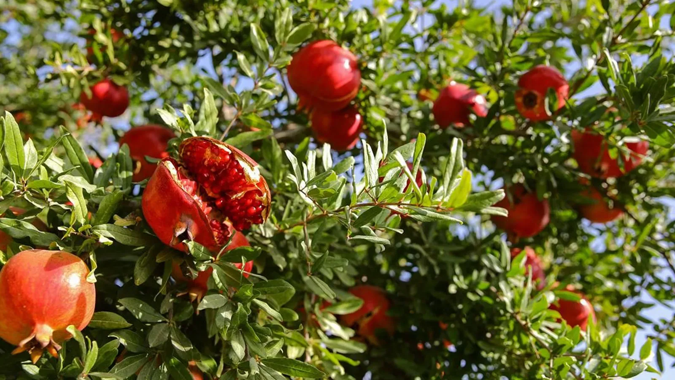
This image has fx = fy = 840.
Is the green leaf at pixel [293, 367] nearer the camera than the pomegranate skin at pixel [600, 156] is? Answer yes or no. Yes
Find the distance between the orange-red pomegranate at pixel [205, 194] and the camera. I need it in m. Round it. About 0.78 meters
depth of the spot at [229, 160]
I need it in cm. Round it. About 76 centimeters
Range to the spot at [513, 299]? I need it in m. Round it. About 0.91 meters
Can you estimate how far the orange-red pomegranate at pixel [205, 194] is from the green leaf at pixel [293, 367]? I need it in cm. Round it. About 18 centimeters
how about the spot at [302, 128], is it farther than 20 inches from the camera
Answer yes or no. Yes
